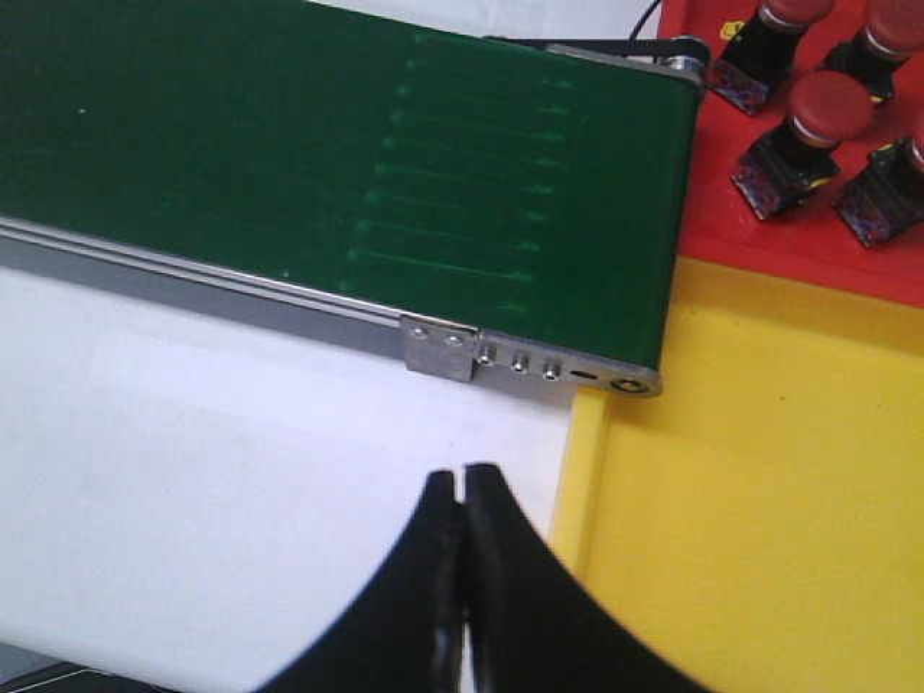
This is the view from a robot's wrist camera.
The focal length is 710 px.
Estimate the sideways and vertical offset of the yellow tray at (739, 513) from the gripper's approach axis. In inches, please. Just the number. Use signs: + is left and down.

(-5, 5)

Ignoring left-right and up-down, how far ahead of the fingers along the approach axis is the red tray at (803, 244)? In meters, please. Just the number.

0.29

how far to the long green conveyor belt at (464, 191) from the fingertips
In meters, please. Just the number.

0.23

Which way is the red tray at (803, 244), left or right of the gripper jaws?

right

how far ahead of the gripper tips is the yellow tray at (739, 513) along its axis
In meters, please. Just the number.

0.19

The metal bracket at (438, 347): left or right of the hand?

left

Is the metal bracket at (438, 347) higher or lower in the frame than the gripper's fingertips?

higher

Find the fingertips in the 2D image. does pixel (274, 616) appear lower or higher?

lower

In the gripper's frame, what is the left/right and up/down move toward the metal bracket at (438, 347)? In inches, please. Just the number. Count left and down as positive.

(1, 2)

